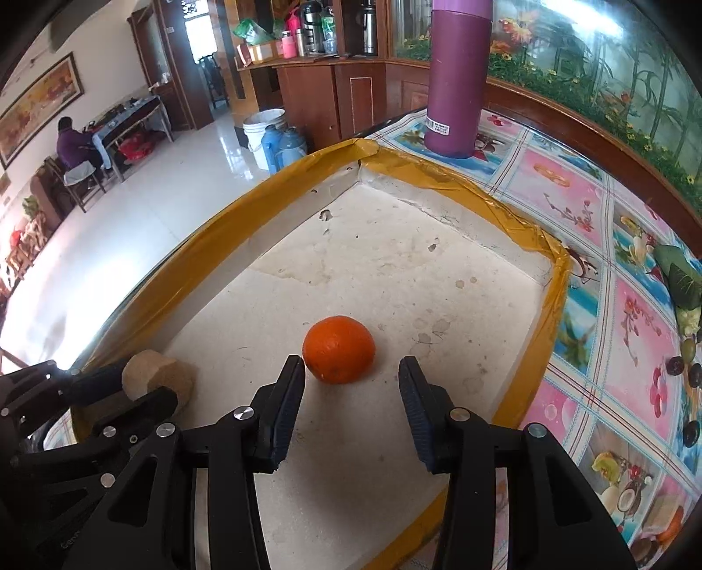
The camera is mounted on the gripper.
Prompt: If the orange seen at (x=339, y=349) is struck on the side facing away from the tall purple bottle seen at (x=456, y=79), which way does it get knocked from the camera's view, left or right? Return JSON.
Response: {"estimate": "right"}

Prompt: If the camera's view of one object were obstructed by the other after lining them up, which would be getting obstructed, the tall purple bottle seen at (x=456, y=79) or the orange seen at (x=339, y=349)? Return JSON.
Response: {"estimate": "the tall purple bottle"}

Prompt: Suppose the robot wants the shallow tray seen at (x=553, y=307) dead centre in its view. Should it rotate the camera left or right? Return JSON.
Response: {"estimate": "right"}

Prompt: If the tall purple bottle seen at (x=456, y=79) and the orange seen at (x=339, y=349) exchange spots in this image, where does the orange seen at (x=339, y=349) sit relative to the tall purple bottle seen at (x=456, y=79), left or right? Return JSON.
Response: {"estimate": "right"}

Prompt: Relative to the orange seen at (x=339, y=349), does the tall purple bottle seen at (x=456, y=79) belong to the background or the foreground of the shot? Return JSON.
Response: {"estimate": "the background"}

